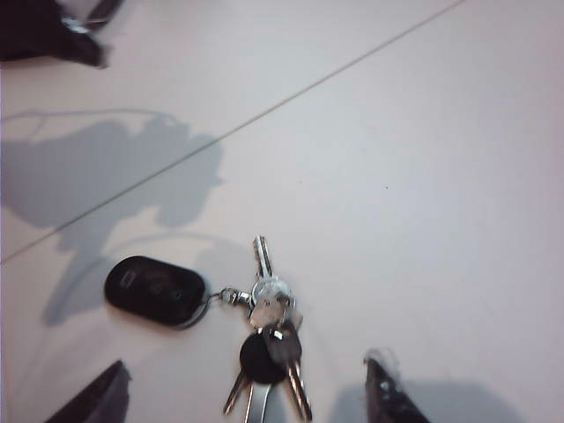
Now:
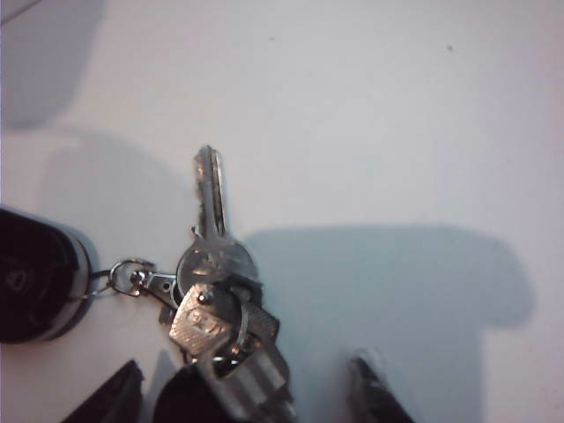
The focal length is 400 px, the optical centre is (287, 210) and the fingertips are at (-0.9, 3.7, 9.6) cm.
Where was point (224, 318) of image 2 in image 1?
[275, 312]
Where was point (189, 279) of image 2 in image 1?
[258, 295]
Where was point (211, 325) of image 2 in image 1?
[269, 315]
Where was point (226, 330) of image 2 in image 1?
[276, 319]
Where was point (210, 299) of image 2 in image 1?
[268, 303]
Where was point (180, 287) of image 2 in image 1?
[254, 299]
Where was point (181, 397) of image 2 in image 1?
[255, 346]
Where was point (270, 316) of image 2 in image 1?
[298, 312]
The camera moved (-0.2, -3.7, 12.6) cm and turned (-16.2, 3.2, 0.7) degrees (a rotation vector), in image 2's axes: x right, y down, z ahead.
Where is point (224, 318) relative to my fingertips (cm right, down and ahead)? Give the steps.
Same point in image 1: (275, 312)
Lens distortion: small
Without the rotation = (275, 312) rotated by (16.2, -3.2, -0.7) degrees = (254, 197)
Disparity in y = 197 - 318 = -121 px
Pixels from centre = 197 - 210 = -13 px
Depth = (focal length · move down - pixels from centre · move ahead) / disparity = (400 · (-3.7) - (-13) · 12.6) / (-121) = (-1480 - (-163.8)) / (-121) = -1316.2 / (-121) = 10.9 cm
Right of the camera = (x - centre x) · depth / focal length = (224 - 287) · 10.9 / 400 = -1.7 cm
Down from the camera = (y - centre y) · depth / focal length = (318 - 210) · 10.9 / 400 = 2.9 cm
From the fingertips = (right, down, depth) - fingertips = (-1.7, 2.9, 10.9) - (-0.9, 3.7, 9.6) = (-0.8, -0.8, 1.3) cm
Between the fingers? no
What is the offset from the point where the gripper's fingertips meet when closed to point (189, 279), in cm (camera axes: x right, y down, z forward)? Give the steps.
Same point in image 1: (258, 295)
Lens distortion: small
Without the rotation = (258, 295) rotated by (16.2, -3.2, -0.7) degrees = (236, 181)
Disparity in y = 181 - 279 = -98 px
Pixels from centre = 181 - 210 = -29 px
Depth = (focal length · move down - pixels from centre · move ahead) / disparity = (400 · (-3.7) - (-29) · 12.6) / (-98) = (-1480 - (-365.4)) / (-98) = -1114.6 / (-98) = 11.4 cm
Right of the camera = (x - centre x) · depth / focal length = (189 - 287) · 11.4 / 400 = -2.8 cm
Down from the camera = (y - centre y) · depth / focal length = (279 - 210) · 11.4 / 400 = 2.0 cm
From the fingertips = (right, down, depth) - fingertips = (-2.8, 2.0, 11.4) - (-0.9, 3.7, 9.6) = (-1.9, -1.7, 1.8) cm
Between the fingers? no
